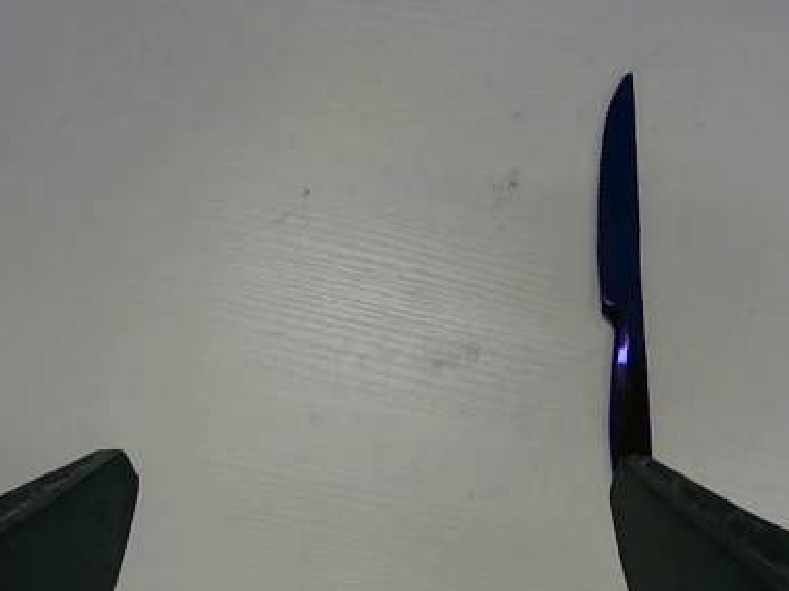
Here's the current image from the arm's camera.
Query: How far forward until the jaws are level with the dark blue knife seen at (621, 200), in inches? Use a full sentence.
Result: The approach depth from the fingertips to the dark blue knife seen at (621, 200) is about 8 in.
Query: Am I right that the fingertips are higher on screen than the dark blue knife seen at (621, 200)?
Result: No.
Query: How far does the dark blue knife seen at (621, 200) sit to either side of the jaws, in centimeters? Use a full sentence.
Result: The TCP must translate sideways to align with the dark blue knife seen at (621, 200), by 10 cm right.
